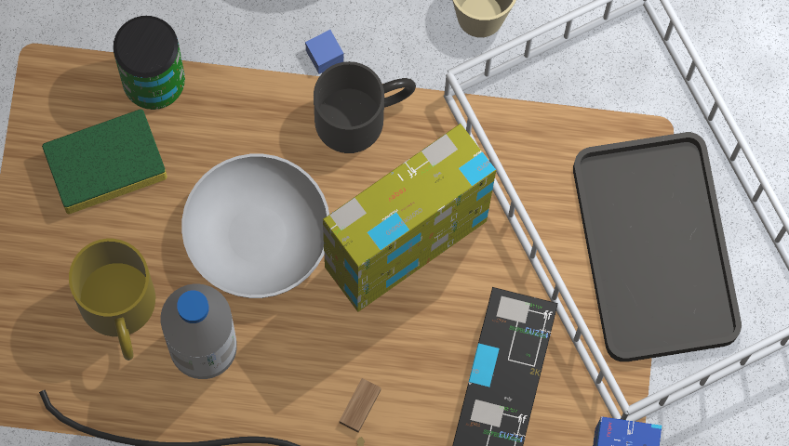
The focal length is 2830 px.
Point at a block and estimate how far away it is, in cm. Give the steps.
Pixel: (324, 51)
Edge pixels: (316, 36), (332, 65)
Apparent span = √((332 − 316)² + (65 − 36)²) = 33 px
Actual span ≈ 3.5 cm
Depth = focal length × actual span ÷ apparent span = 2830 × 3.5 ÷ 33 = 300.2 cm
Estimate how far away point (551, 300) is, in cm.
291.4
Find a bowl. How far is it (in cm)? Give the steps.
Pixel: (255, 226)
Edge pixels: (244, 296), (263, 154)
Apparent span = √((263 − 244)² + (296 − 154)²) = 143 px
Actual span ≈ 14.8 cm
Depth = focal length × actual span ÷ apparent span = 2830 × 14.8 ÷ 143 = 292.9 cm
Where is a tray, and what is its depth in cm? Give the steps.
Pixel: (656, 247)
Edge pixels: (637, 140), (677, 353)
Apparent span = √((677 − 637)² + (353 − 140)²) = 217 px
Actual span ≈ 22.9 cm
Depth = focal length × actual span ÷ apparent span = 2830 × 22.9 ÷ 217 = 298.6 cm
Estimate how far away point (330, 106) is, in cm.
296.5
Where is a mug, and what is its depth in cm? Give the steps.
Pixel: (354, 105)
Edge pixels: (320, 75), (382, 122)
Apparent span = √((382 − 320)² + (122 − 75)²) = 78 px
Actual span ≈ 8.0 cm
Depth = focal length × actual span ÷ apparent span = 2830 × 8.0 ÷ 78 = 290.3 cm
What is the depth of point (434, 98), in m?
2.972
